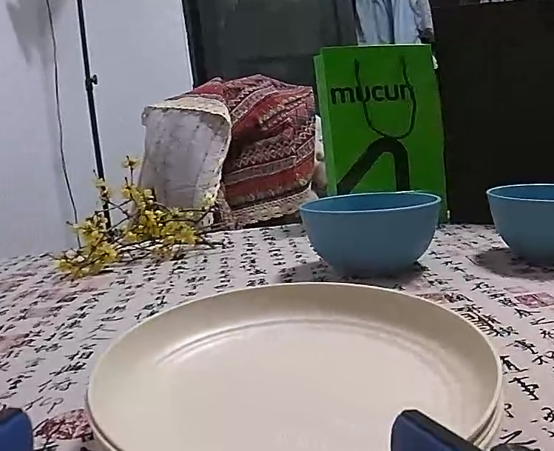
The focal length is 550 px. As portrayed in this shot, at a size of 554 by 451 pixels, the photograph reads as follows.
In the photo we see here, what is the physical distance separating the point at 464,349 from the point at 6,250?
1664mm

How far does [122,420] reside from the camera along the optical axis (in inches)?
9.59

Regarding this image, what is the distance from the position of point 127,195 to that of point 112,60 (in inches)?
60.30

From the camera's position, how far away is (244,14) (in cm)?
230.2

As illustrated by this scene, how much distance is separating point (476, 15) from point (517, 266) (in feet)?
1.34

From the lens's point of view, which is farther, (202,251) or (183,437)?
(202,251)

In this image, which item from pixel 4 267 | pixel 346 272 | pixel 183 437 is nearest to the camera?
pixel 183 437

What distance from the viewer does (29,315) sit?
53.4cm

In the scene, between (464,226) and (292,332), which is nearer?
(292,332)

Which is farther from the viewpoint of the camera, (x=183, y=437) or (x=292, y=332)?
(x=292, y=332)

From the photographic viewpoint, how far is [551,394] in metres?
0.28

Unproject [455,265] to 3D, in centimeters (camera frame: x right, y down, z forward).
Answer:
(19.6, 4.0, 58.2)

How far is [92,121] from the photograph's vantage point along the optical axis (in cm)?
200.2

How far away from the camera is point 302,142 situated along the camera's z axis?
4.607ft

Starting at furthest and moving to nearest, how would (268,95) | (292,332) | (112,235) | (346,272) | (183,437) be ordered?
(268,95), (112,235), (346,272), (292,332), (183,437)

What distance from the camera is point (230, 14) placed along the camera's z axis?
2.29 metres

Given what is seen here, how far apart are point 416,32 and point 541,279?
8.546 ft

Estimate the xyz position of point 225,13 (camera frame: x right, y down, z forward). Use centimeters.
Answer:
(-20.7, -93.3, 229.1)

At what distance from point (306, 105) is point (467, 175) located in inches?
28.56

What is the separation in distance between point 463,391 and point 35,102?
2.10 metres

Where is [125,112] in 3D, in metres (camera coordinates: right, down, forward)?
(-0.590, -0.457, 2.098)

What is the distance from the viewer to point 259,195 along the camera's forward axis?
1392 mm

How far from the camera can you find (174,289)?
0.59m
